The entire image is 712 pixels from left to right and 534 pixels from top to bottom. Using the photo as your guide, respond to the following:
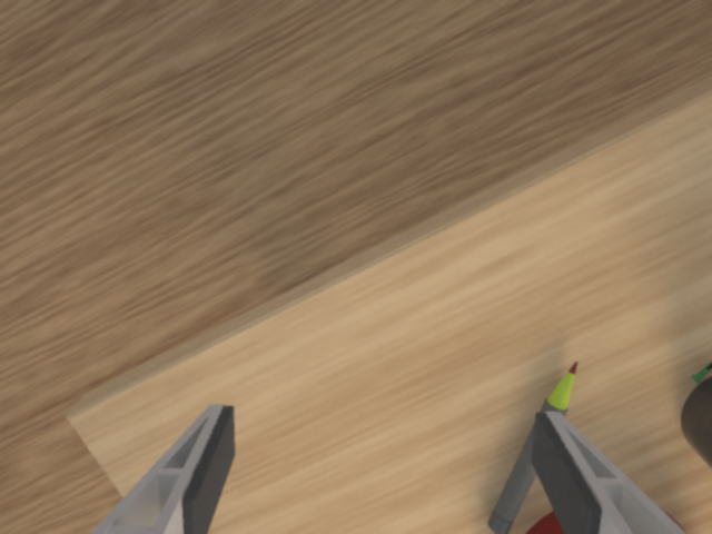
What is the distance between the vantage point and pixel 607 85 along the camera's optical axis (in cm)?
101.0

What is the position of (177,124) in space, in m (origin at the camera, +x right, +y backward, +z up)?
(-0.283, -1.036, 0.227)

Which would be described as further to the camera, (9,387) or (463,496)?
(9,387)

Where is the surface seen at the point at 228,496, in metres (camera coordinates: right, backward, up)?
(-0.068, -0.349, -0.123)

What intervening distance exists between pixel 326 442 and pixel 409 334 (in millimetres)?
73

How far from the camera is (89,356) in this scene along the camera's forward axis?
114.4cm

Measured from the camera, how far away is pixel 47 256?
109.7 cm

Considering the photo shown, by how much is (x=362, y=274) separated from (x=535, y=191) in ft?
0.29

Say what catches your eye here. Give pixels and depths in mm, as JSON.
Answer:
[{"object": "marker", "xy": [523, 466], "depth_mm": 330}, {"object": "bolt", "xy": [702, 373], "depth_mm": 322}]

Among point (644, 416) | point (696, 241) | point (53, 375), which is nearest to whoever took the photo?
point (696, 241)

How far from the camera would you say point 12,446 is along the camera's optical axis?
46.98 inches

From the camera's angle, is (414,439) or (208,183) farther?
(208,183)

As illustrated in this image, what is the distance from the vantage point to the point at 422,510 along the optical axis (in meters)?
0.35

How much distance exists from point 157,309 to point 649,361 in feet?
3.06

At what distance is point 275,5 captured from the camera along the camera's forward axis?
98.7cm

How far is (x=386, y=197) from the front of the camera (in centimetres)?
106.1

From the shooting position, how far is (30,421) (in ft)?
3.87

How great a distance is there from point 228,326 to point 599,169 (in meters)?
0.20
